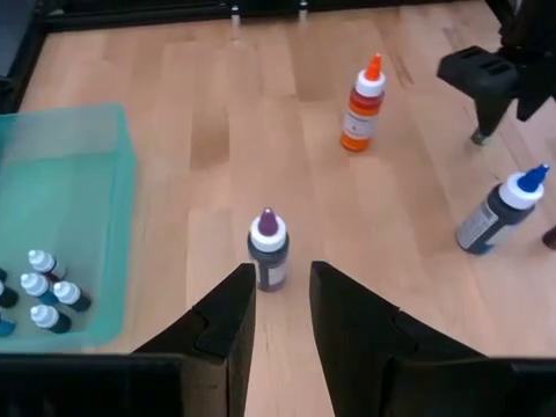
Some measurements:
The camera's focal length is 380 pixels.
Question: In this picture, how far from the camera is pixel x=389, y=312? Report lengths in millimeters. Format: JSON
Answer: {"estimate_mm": 76}

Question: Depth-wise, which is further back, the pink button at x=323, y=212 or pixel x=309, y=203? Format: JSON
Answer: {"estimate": null}

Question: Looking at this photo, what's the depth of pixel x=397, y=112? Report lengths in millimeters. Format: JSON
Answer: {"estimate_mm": 492}

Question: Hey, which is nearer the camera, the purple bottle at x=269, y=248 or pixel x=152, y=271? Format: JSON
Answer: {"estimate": "purple bottle at x=269, y=248"}

